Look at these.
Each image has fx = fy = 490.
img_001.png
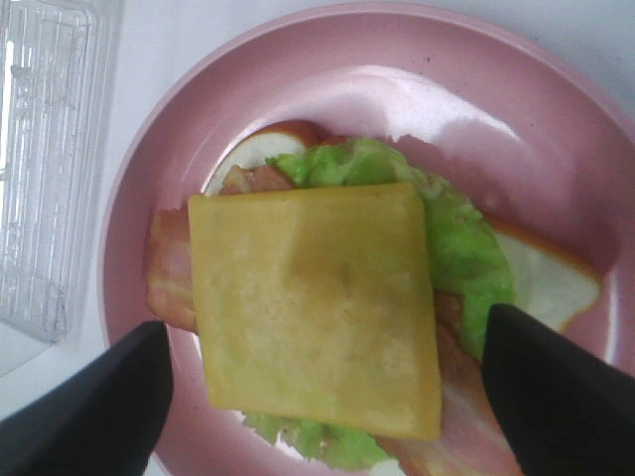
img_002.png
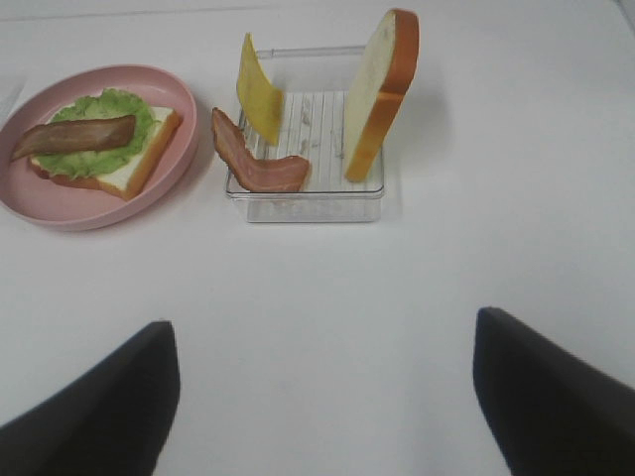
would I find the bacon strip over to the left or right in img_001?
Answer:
Right
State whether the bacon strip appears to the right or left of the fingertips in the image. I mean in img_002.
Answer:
Left
